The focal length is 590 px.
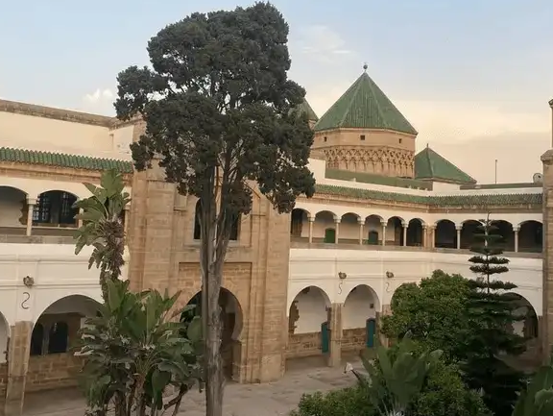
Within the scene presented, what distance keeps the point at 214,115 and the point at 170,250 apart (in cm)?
775

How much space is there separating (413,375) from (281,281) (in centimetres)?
1395

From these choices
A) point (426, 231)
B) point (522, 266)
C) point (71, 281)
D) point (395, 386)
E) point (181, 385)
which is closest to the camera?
point (395, 386)

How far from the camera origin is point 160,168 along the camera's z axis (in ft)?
67.1

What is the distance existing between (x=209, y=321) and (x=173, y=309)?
17.8ft

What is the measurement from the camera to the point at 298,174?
50.8ft

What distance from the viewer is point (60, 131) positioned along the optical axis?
944 inches

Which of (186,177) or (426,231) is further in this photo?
(426,231)

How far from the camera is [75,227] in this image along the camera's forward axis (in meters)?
21.2

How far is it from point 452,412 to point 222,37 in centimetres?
1015

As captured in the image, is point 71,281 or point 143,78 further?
point 71,281

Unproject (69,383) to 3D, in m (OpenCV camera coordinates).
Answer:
(-7.33, 6.24, 22.02)

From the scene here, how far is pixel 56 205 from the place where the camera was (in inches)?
836

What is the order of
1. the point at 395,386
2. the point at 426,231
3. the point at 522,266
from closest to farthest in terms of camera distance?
the point at 395,386 → the point at 522,266 → the point at 426,231

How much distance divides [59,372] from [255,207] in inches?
359

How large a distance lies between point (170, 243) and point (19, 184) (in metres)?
5.04

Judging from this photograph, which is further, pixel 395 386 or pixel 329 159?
pixel 329 159

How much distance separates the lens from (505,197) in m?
27.0

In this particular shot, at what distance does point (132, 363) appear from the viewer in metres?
12.7

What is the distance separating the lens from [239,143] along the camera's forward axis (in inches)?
603

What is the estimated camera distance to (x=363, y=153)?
36492mm

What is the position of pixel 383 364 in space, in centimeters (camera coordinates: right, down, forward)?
(185, 269, 1019)

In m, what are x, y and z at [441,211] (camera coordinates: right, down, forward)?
(8.40, 0.20, 29.71)
